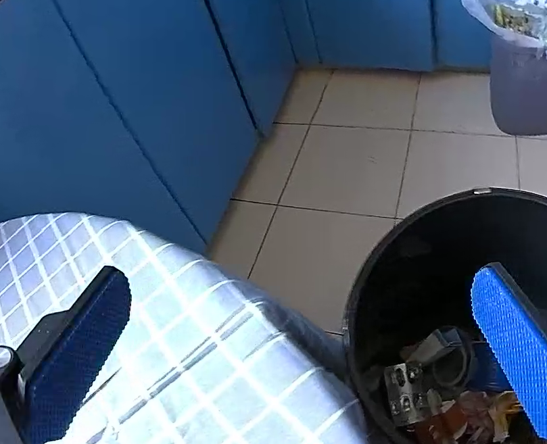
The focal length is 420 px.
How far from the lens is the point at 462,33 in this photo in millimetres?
1025

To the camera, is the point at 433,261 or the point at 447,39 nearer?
the point at 433,261

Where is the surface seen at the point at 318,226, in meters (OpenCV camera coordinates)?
(0.109, 0.010, 1.004)

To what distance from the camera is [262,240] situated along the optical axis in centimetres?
101.8

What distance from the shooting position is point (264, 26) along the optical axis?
108.9 centimetres

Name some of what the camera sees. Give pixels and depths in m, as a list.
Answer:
- table [201, 398]: 0.209 m
- black trash bin [477, 199]: 0.307 m

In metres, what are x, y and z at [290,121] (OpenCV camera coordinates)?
(0.050, -0.302, 1.237)

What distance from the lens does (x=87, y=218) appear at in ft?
1.021

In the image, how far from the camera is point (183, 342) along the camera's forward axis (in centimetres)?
23.1

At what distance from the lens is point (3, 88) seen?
455 mm

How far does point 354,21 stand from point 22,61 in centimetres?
96.3

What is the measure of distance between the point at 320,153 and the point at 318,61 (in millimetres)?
375

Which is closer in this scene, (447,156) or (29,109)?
(29,109)

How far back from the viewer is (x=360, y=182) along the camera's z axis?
1044mm

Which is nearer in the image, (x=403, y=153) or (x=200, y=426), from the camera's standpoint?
(x=200, y=426)

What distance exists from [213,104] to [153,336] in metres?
0.774

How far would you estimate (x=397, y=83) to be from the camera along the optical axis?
4.003 ft

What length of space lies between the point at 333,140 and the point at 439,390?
2.767ft
